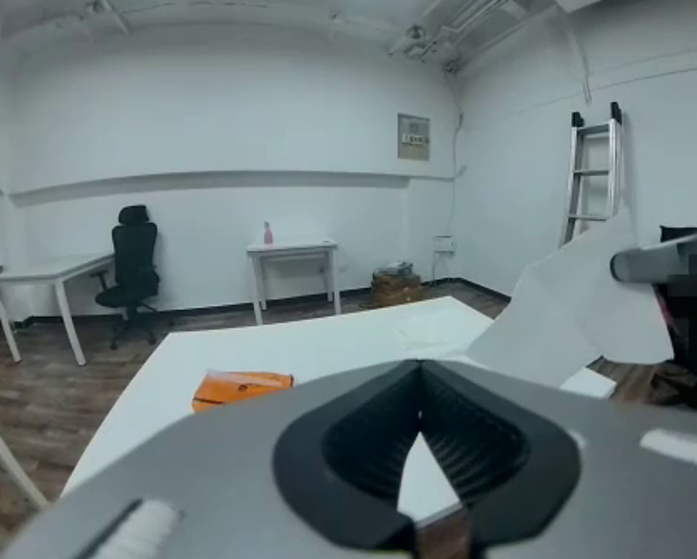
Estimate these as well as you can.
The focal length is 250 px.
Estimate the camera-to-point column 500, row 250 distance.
Point column 500, row 250 sits about 2.16 meters away.
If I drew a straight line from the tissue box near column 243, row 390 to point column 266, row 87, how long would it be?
About 2.52 meters, straight-line.
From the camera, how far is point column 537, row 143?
Somewhere near 1.51 meters.
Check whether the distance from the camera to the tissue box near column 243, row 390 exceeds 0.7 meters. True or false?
false
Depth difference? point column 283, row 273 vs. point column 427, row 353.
It's 2.04 meters deeper.
